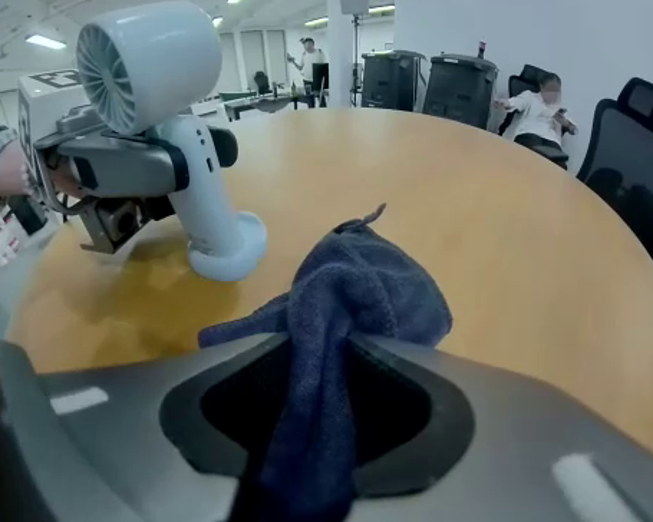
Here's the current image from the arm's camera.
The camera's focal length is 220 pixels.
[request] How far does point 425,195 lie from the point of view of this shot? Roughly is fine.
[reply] around 26 cm
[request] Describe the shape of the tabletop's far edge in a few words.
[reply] Curved and rounded
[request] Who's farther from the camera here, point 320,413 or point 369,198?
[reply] point 369,198
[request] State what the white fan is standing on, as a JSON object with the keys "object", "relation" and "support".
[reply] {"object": "white fan", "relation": "on", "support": "table"}
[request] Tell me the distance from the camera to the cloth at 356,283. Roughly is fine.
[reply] around 10 cm
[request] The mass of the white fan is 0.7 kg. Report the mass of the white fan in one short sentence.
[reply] The white fan has a mass of 0.7 kg.
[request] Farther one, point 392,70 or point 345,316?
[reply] point 392,70
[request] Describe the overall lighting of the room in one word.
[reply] Bright
